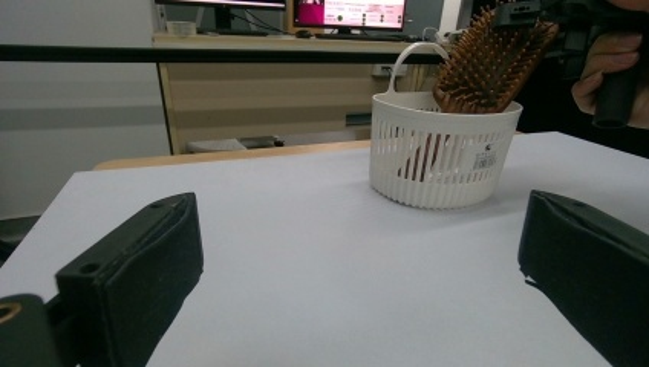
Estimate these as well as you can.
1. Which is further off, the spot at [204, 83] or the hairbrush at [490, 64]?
The spot at [204, 83], by depth.
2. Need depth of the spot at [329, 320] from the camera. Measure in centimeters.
It's about 20.6 centimeters away.
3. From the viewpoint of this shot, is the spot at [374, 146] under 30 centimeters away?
Nope
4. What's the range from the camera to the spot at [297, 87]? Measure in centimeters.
About 146.8 centimeters.
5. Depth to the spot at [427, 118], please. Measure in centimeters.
I'd estimate 29.8 centimeters.
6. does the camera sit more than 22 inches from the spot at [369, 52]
Yep
